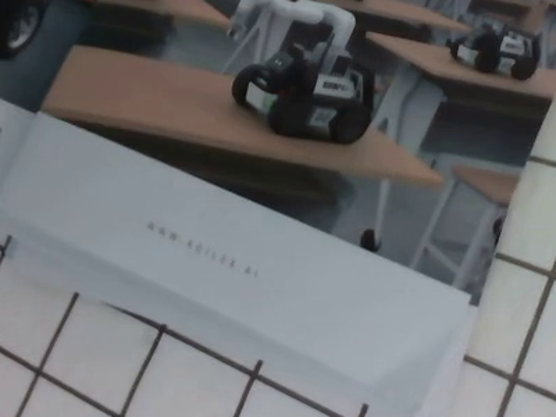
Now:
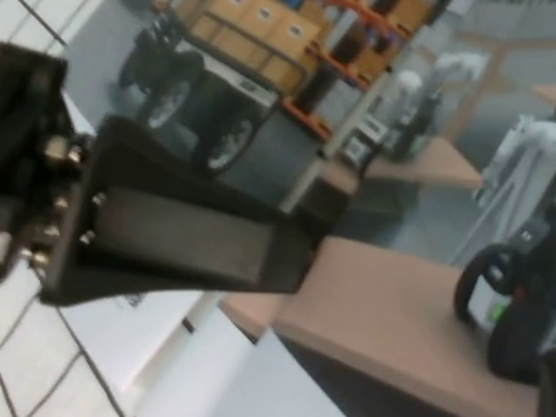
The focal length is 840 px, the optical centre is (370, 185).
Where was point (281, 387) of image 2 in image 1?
[128, 167]
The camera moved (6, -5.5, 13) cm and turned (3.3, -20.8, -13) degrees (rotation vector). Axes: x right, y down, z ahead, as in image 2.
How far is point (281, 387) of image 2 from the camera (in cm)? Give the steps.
Same point in image 1: (128, 167)
Lens distortion: small
With the camera's turn undone = (128, 167) rotated by (-3.3, 20.8, 13) degrees = (441, 197)
Shift in y = 197 - 387 = -190 px
Pixels from centre = 197 - 185 = 12 px
Depth = (focal length * move down - pixels from centre * move ahead) / shift = (840 * (-5.5) - 12 * 13) / (-190) = (-4620 - 156) / (-190) = -4776 / (-190) = 25.1 cm
